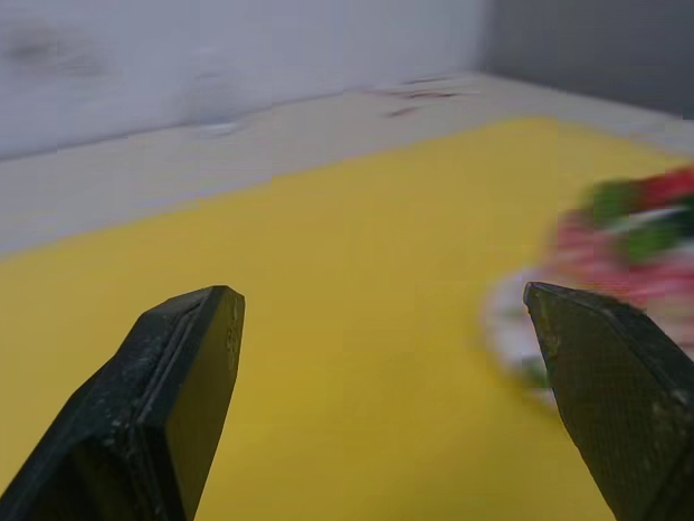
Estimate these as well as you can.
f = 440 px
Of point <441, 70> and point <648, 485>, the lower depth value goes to point <648, 485>.
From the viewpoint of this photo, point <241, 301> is 4.0in away.
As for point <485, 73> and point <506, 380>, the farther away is point <485, 73>.
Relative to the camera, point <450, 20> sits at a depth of 31.0in.
